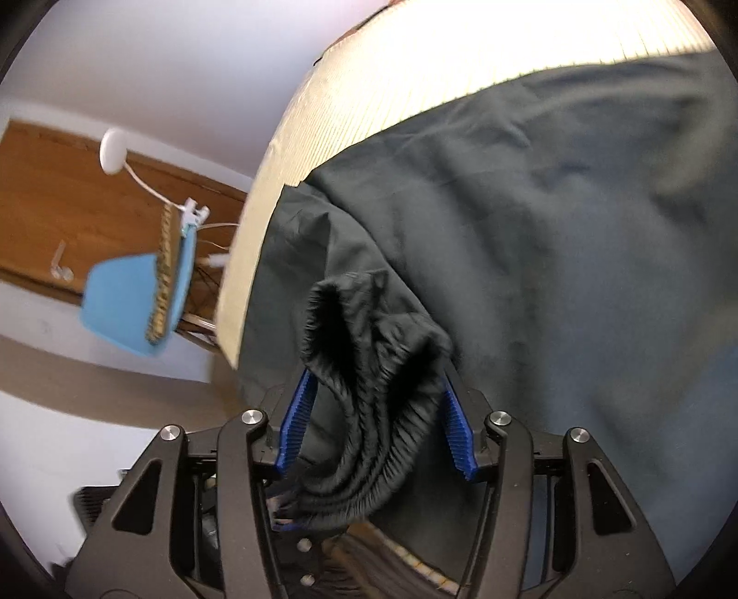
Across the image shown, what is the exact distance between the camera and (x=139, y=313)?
0.732 m

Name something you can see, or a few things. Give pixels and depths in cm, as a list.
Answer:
- blue chair (125, 300): 71.2 cm
- cream bed (392, 69): 19.7 cm

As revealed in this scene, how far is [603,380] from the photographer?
0.070 m

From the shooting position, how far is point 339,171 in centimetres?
20.5

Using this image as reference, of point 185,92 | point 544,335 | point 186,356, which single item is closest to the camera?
point 544,335

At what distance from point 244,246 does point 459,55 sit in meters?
0.327

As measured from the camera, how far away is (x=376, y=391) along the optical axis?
9.4 centimetres

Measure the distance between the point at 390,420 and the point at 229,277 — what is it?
1.159 feet

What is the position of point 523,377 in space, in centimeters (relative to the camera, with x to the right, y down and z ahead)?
(5.8, 3.3, 9.3)

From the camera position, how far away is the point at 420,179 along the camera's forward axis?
0.492ft

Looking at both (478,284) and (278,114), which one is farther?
(278,114)

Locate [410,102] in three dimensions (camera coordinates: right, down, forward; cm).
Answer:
(2.9, -13.3, 16.9)

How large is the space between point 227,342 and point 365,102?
32.2 cm

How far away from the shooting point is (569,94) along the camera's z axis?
86mm

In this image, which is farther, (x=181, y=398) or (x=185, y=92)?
(x=181, y=398)

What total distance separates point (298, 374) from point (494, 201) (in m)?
0.106

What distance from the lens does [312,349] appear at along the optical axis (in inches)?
3.91

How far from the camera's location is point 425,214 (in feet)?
0.464
